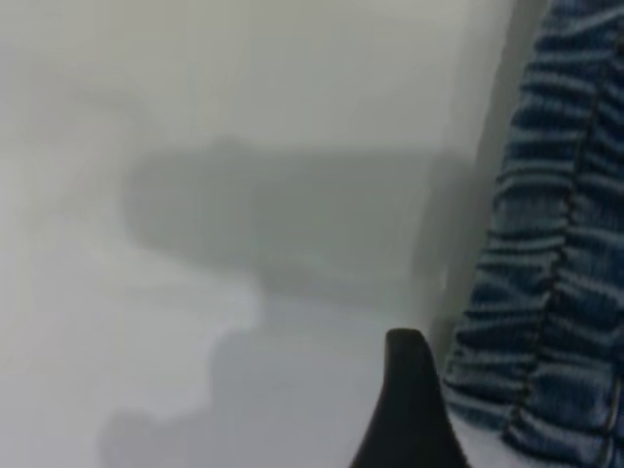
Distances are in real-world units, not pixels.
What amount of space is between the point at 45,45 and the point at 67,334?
0.070 meters

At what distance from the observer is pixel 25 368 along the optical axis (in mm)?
144

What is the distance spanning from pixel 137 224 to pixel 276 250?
34mm

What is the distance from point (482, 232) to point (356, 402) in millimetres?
54

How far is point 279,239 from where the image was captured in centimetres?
14.9

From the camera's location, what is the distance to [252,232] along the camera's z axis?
0.149 metres

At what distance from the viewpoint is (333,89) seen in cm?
15.0

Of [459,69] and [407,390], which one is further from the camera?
[459,69]

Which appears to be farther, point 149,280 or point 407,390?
point 149,280

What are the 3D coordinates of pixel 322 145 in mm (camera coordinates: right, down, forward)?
(1, -24, 150)

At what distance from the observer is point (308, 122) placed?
150 mm

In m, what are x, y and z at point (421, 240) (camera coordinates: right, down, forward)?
(0.026, 0.000, 0.153)

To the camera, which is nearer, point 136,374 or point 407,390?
point 407,390

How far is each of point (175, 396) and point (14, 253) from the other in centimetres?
5.1

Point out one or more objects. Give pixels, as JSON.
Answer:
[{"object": "waistband", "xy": [556, 273]}]

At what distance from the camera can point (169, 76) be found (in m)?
0.146

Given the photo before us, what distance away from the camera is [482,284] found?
14.5cm

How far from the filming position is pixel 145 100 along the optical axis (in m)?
0.146
